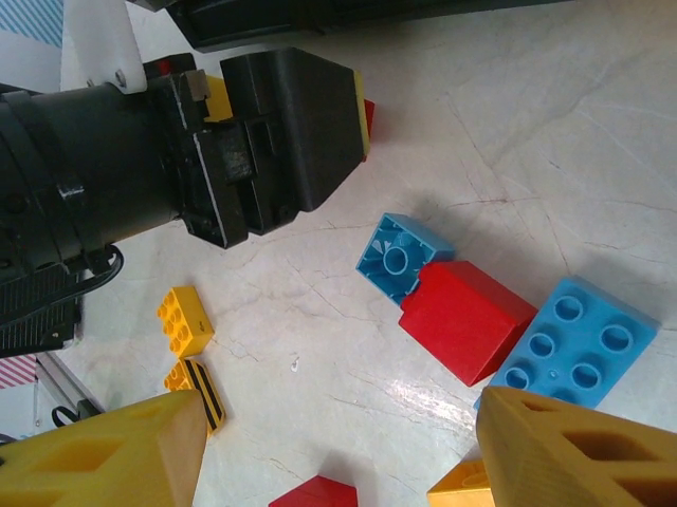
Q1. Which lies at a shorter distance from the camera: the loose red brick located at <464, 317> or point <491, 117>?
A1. loose red brick located at <464, 317>

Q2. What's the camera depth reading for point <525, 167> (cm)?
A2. 17.0

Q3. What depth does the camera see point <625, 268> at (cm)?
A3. 14.8

